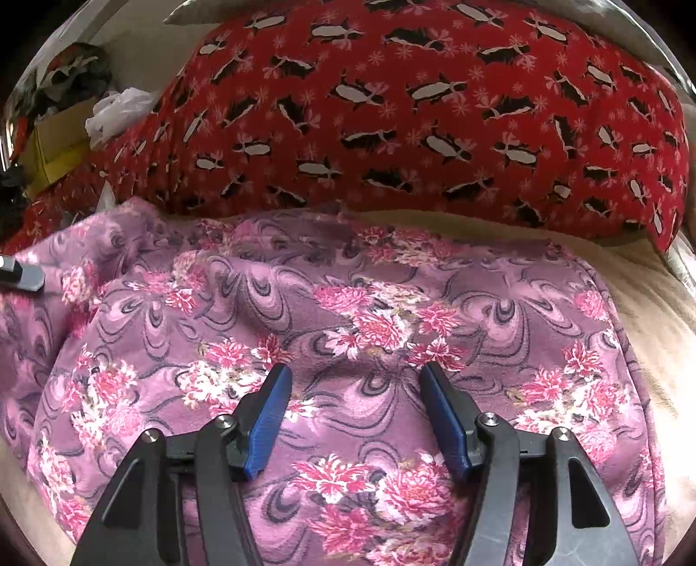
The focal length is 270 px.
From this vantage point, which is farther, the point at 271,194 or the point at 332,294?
the point at 271,194

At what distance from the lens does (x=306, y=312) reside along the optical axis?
0.431ft

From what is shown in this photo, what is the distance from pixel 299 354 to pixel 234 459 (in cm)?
6.1

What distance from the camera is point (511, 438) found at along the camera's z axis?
5.9 centimetres

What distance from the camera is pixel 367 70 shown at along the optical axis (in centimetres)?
21.0

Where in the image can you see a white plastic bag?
(117, 113)

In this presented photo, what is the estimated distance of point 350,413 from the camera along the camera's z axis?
3.79 inches

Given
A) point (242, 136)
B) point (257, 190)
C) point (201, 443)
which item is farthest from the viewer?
point (257, 190)

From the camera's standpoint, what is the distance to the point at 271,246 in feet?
0.607

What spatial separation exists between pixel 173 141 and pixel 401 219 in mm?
345

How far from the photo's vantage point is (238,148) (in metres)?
0.290

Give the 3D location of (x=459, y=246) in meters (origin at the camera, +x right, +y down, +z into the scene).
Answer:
(0.079, -0.027, 0.180)

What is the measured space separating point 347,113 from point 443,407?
0.278m

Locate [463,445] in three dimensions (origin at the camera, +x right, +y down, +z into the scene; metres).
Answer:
(0.034, 0.048, 0.064)

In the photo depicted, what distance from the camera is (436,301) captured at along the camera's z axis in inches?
5.32

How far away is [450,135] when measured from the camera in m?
0.235

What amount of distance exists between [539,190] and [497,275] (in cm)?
19.5
